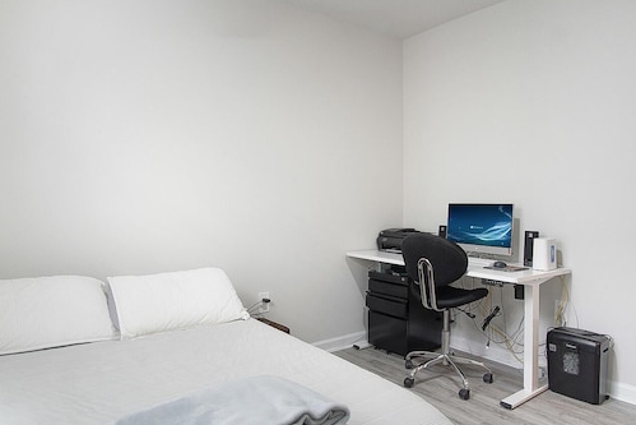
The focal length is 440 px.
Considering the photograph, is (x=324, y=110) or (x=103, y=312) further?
(x=324, y=110)

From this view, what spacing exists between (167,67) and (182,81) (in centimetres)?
13

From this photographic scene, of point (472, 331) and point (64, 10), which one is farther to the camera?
point (472, 331)

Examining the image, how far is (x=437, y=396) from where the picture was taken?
2.86 meters

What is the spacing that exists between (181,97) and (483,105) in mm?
2354

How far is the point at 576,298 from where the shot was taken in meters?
3.05

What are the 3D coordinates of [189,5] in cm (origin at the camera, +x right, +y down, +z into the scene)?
(-87, -139, 290)

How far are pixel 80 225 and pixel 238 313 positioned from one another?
104 cm

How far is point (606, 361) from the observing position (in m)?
2.82

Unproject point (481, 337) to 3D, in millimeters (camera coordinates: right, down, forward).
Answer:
(1316, 1005, 3627)

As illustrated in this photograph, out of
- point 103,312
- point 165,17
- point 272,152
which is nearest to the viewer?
point 103,312

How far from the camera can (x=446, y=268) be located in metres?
2.85

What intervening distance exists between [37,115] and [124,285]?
3.42 feet

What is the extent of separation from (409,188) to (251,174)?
5.45 feet

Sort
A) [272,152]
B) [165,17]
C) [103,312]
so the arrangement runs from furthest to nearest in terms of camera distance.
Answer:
1. [272,152]
2. [165,17]
3. [103,312]

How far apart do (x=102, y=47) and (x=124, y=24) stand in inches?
8.2

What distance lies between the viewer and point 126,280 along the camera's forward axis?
7.91 ft

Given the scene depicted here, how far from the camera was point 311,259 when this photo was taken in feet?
11.8

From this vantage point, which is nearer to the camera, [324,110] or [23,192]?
[23,192]

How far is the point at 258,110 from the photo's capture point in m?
3.24

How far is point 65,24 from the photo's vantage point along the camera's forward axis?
2440 mm

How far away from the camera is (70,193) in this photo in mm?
2477

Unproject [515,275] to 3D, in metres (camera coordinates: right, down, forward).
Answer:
(1.21, 0.38, 2.74)
